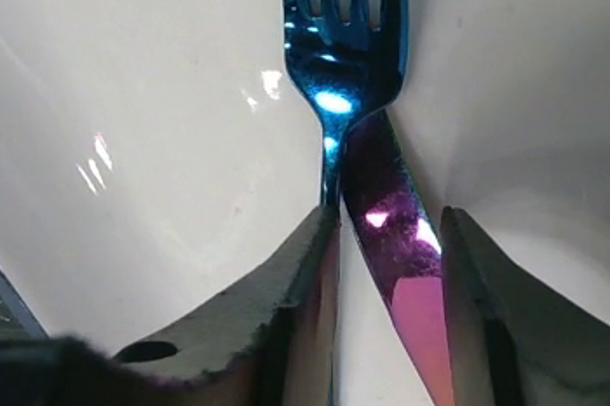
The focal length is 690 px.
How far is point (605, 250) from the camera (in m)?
0.140
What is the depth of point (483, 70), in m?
0.124
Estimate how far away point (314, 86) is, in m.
0.131
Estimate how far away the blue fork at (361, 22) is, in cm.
12.4
